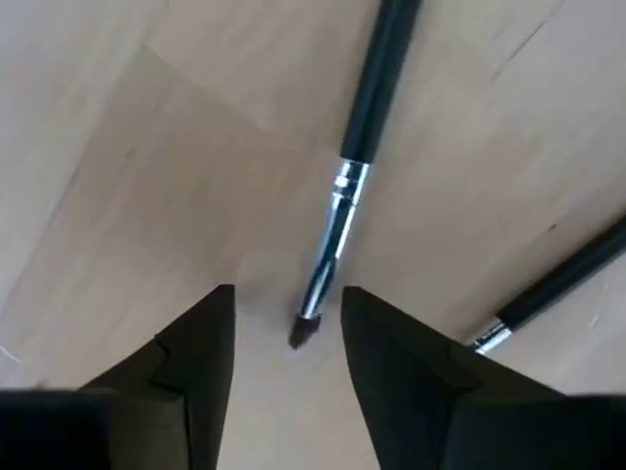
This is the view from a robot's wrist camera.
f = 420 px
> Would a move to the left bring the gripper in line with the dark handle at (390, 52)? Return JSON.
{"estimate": false}
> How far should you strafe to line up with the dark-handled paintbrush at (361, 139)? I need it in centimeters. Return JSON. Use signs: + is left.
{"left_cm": -1.3}
